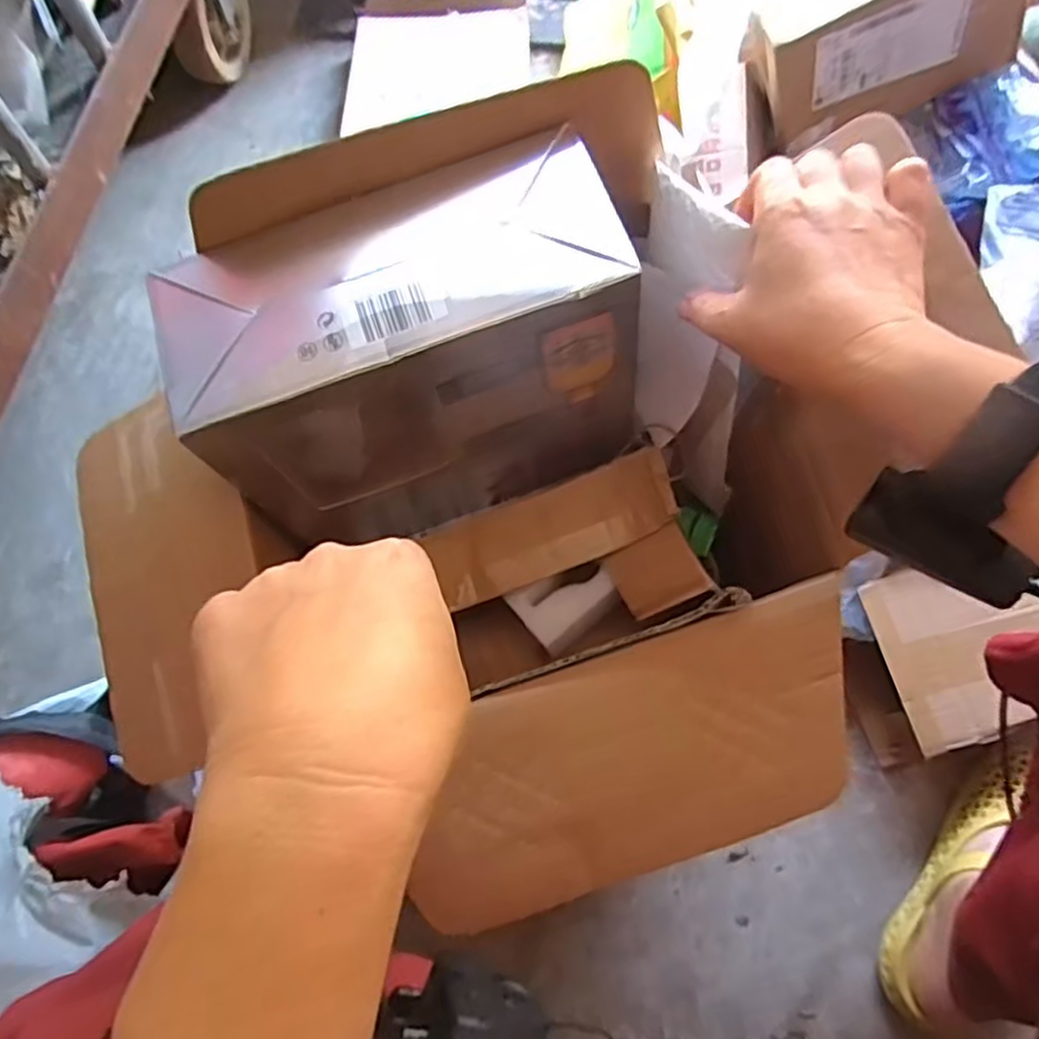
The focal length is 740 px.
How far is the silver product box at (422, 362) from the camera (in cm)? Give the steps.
Endpoints: (173, 428), (638, 260)
Real size ~ 28.7 cm
Size in the image = sqrt((638 - 173)**2 + (428 - 260)**2) = 494 px
Distance = focal length * real size / size in the image = 740 * 28.7 / 494 = 43.0 cm
